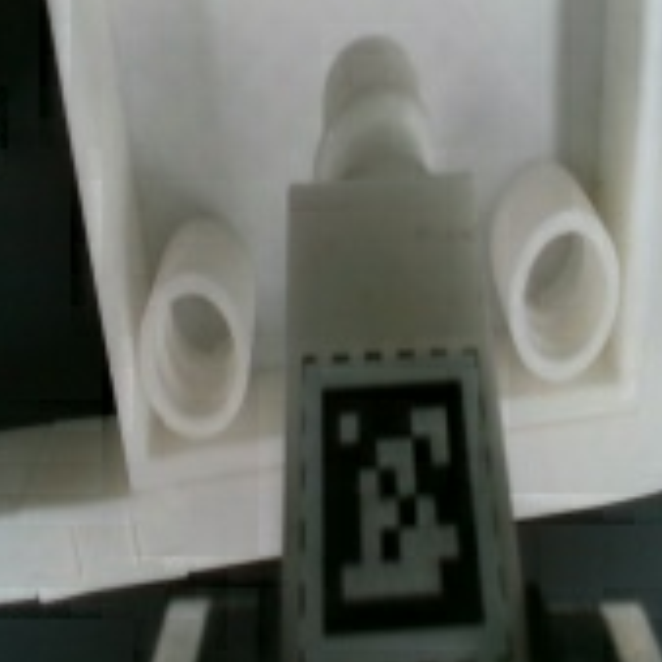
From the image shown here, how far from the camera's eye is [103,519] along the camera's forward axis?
0.208 meters

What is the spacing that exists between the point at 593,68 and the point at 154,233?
0.147 metres

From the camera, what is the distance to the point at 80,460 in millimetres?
217

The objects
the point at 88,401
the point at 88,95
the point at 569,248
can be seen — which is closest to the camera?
the point at 88,95

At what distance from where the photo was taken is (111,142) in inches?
7.47

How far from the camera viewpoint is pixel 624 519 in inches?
9.71

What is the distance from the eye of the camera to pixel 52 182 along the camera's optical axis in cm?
20.6

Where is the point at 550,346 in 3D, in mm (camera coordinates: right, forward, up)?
(70, 196, -3)

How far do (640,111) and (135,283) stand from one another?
155 mm

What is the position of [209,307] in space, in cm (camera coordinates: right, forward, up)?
(-4.1, 21.3, 0.5)

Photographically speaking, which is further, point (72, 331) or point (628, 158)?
point (72, 331)

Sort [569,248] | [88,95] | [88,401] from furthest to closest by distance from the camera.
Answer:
[88,401], [569,248], [88,95]

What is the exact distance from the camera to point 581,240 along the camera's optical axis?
0.194 metres

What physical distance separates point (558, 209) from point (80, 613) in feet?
0.658

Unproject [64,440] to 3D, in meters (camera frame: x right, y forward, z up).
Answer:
(-0.093, 0.223, -0.022)

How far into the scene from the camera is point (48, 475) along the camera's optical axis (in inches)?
8.50

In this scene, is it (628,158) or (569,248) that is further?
(569,248)

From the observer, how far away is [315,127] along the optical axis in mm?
199

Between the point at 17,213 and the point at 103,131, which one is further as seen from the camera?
the point at 17,213

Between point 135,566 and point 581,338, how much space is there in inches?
5.99

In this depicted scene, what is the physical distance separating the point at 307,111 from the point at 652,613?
7.43 inches

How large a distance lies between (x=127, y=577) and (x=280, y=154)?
9.5cm

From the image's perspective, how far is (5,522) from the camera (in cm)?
21.0
